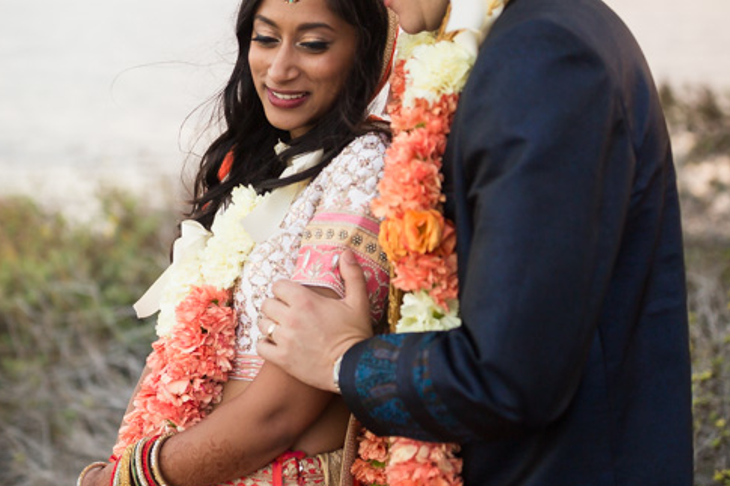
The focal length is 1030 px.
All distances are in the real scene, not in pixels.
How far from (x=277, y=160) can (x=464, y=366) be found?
1.02 metres

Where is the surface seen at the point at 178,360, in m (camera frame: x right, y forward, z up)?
(-0.44, 2.38, -0.28)

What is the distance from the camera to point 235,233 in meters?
2.52

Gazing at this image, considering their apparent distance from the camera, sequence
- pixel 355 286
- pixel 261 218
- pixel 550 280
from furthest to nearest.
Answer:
pixel 261 218
pixel 355 286
pixel 550 280

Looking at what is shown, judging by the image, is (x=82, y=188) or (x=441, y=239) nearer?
(x=441, y=239)

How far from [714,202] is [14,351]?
19.2 ft

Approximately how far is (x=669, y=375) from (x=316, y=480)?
31.5 inches

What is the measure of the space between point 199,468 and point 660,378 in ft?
3.16

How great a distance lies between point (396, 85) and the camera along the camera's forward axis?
2.31 metres

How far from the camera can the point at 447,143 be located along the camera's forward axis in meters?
2.01

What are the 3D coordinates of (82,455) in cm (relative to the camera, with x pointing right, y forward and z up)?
(-144, 513, -109)

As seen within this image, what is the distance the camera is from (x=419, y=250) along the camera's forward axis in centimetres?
199

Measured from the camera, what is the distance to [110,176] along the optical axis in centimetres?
910

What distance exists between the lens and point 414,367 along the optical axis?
1.82 m

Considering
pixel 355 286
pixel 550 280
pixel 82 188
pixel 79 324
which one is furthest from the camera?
pixel 82 188

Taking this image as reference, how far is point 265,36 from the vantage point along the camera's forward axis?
8.86 ft

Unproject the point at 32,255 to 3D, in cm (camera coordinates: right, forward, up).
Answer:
(-223, 670, -8)

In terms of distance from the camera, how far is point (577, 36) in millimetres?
1829

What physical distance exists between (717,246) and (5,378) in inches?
192

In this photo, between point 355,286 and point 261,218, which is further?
point 261,218

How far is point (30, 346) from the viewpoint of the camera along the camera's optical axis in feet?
20.1

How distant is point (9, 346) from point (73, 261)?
0.73 m

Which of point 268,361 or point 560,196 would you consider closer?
point 560,196
